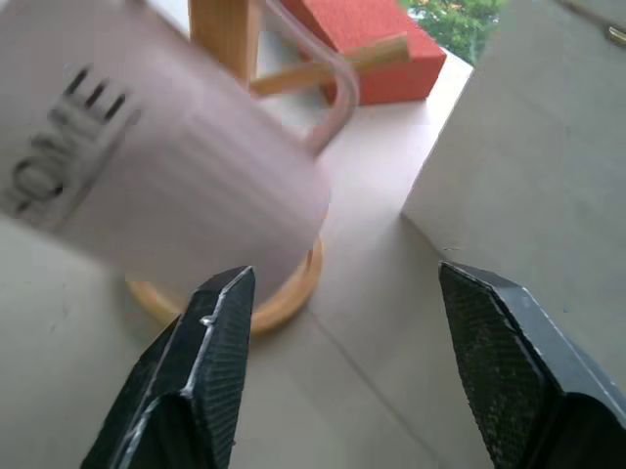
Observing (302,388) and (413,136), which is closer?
(302,388)

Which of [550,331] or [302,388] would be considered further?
[302,388]

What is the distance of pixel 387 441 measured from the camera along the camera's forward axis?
18.6 cm

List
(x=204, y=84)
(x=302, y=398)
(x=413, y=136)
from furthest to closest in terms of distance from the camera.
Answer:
(x=413, y=136) → (x=302, y=398) → (x=204, y=84)

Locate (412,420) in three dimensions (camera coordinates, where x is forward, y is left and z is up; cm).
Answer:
(19.2, -5.2, -9.4)

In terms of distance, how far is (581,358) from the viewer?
6.1 centimetres

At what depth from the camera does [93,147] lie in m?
0.099

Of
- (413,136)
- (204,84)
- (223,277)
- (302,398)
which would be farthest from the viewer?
(413,136)

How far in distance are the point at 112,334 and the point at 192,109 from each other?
0.138 metres

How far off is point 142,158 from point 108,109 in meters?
0.014

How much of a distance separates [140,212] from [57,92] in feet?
0.117

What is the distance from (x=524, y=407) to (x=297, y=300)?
0.512ft

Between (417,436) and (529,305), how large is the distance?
0.147 meters

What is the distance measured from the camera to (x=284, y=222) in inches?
5.01

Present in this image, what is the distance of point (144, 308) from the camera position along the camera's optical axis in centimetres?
20.2

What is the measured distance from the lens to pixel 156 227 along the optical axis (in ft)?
0.371

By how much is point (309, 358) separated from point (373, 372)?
0.113 ft

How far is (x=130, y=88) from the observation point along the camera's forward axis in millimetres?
100

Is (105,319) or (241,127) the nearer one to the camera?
(241,127)

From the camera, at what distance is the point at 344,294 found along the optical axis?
226mm

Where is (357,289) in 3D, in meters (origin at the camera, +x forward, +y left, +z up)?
(0.229, -0.029, -0.033)

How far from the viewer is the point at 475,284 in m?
0.080

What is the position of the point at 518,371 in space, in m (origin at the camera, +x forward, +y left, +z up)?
(0.063, -0.035, -0.023)
